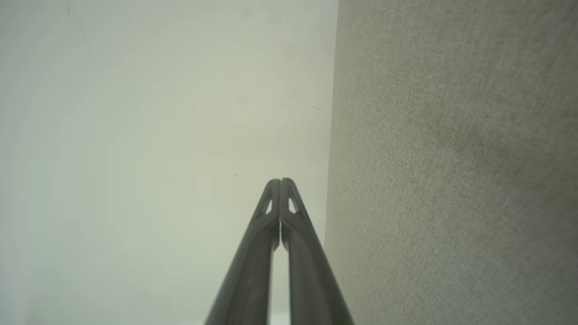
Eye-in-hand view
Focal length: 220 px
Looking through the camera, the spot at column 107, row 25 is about 37.2 cm away.
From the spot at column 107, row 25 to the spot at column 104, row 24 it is 0.5 cm.
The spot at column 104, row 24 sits 37.2 cm from the camera.
